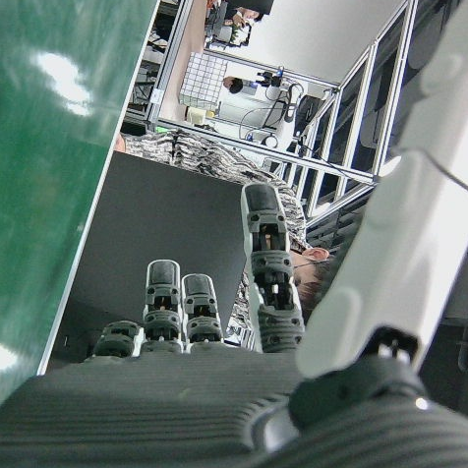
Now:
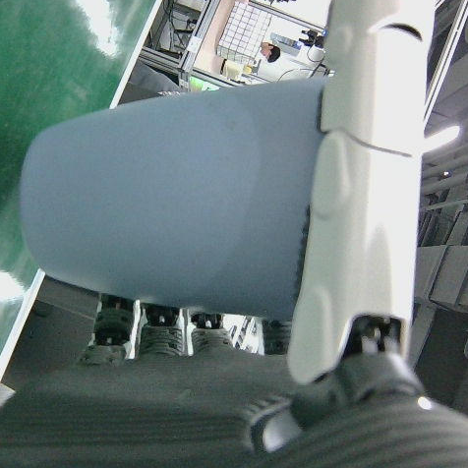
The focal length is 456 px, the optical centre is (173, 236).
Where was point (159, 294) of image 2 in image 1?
hidden
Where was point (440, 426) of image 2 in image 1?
on the gripper
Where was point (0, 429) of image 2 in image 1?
on the gripper
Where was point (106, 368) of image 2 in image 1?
on the gripper
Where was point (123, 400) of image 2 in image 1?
on the gripper
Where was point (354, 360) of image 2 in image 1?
on the gripper
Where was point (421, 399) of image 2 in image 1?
on the gripper
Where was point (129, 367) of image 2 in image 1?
on the gripper
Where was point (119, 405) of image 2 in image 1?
on the gripper
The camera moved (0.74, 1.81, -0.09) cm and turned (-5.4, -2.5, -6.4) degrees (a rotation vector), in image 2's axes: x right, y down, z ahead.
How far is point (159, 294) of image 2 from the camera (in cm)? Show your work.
Same point in image 1: hidden, so can't triangulate
Estimated depth ~ 13.0 cm
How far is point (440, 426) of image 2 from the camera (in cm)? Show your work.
Same point in image 1: it moves with the camera, so can't triangulate
Estimated depth ~ 6.0 cm
